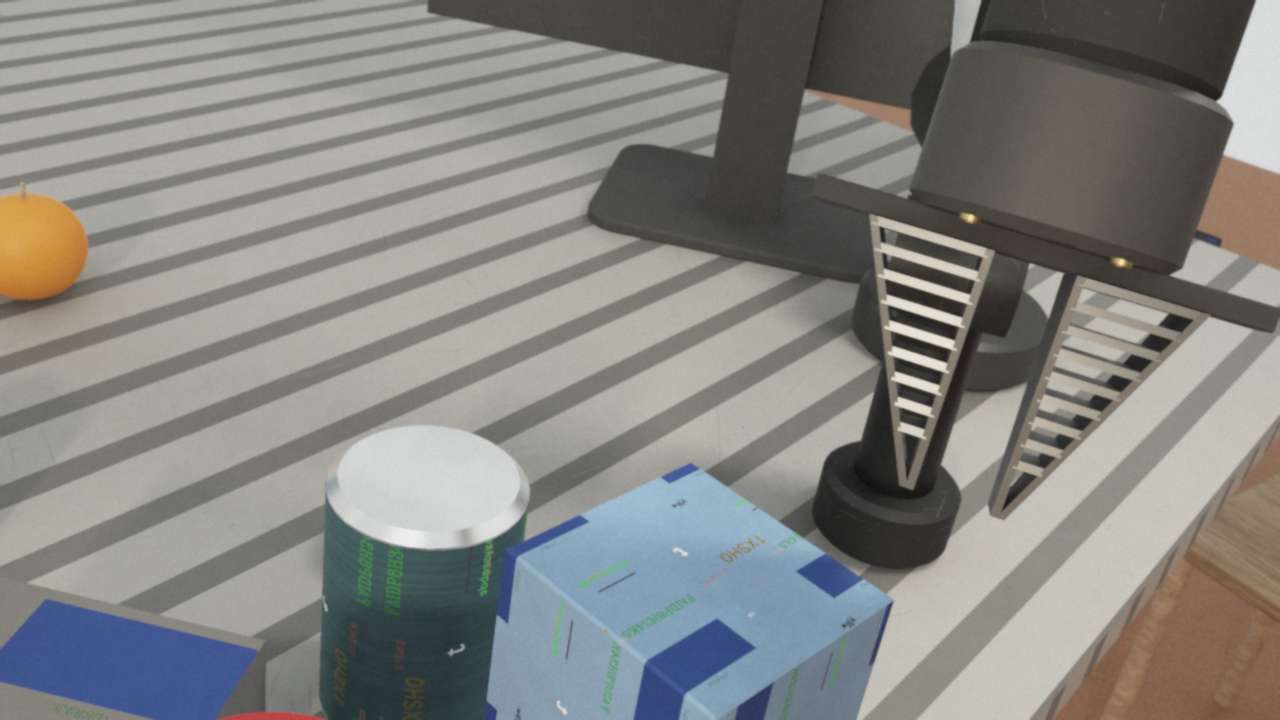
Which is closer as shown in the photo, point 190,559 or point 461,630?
point 461,630

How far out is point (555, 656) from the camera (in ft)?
1.017

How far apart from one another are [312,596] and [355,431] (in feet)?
0.430

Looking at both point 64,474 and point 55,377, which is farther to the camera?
point 55,377

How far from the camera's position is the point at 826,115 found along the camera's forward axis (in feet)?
4.117

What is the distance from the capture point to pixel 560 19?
3.168 feet

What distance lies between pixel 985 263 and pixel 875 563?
37.1 cm

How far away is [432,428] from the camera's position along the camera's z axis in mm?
505

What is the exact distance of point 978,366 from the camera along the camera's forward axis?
81.0 cm

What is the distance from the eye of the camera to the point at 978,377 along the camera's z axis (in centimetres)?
81.4

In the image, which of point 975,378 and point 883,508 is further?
point 975,378

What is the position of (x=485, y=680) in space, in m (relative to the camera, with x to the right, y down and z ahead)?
(-0.059, 0.122, 0.499)

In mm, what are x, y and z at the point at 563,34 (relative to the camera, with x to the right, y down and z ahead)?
(-57, -241, 970)

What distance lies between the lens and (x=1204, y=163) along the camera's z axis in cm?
28.8

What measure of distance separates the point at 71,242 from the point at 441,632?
40.0 cm

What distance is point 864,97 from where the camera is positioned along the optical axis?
95.1 cm

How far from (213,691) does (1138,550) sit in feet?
1.605
